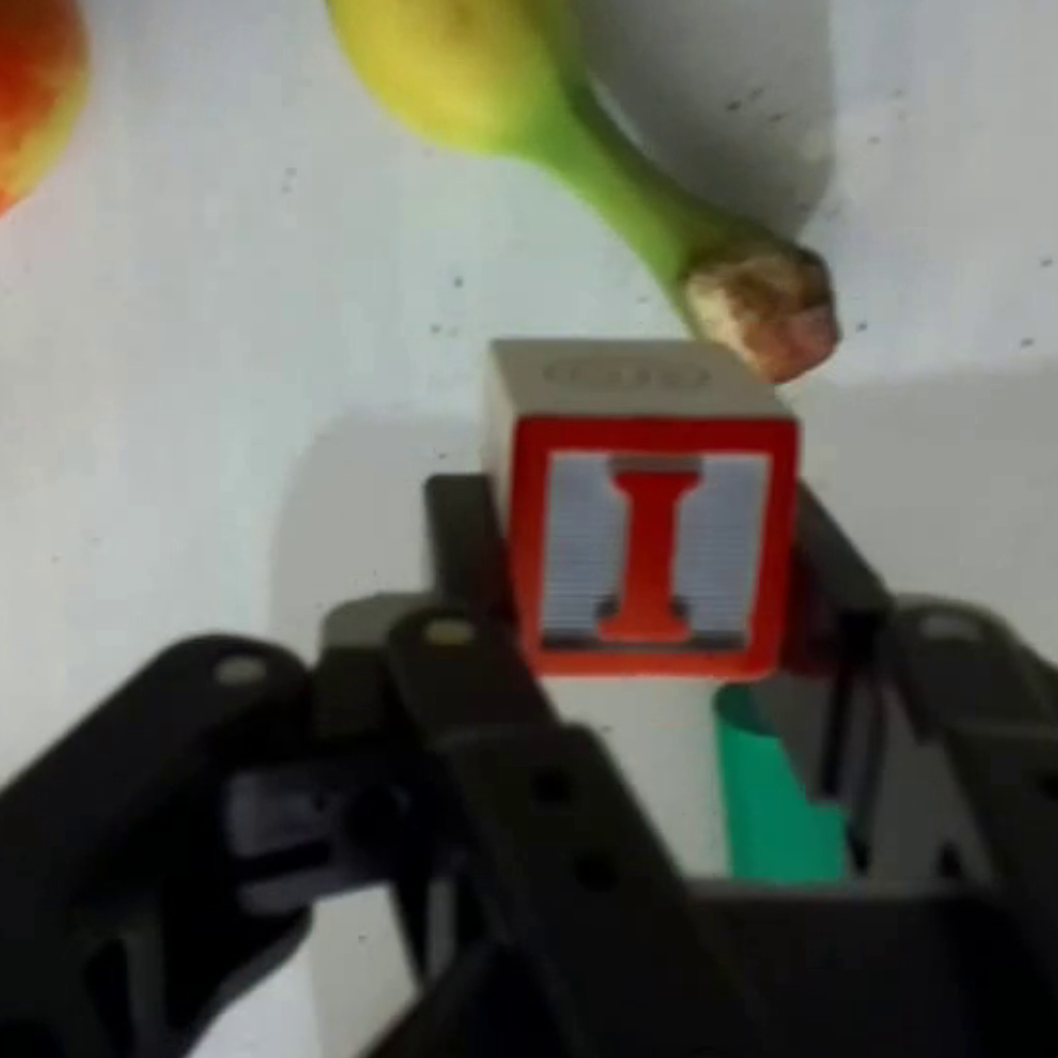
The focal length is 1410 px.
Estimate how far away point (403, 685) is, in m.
0.121
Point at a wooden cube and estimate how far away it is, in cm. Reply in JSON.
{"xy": [638, 455], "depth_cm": 14.4}
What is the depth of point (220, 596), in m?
0.285
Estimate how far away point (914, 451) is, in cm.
25.2
